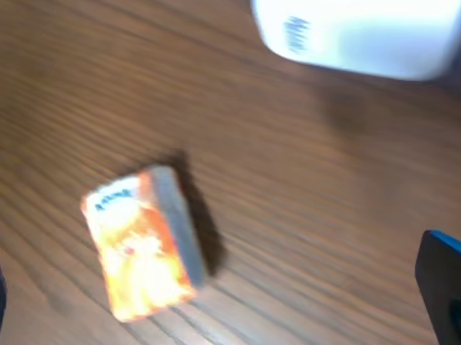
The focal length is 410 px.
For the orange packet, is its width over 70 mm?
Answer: No
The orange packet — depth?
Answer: 225 mm
